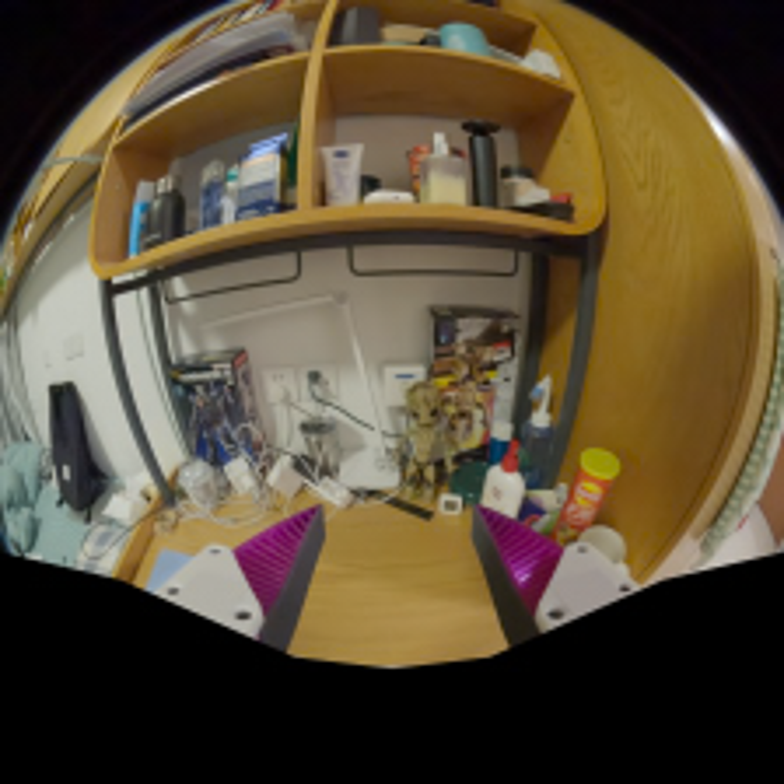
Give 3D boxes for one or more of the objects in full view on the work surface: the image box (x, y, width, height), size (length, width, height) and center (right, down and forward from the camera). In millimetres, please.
- white bottle with red cap: [480, 441, 45, 77]; [76, 29, 187]; [192, 185, 490] mm

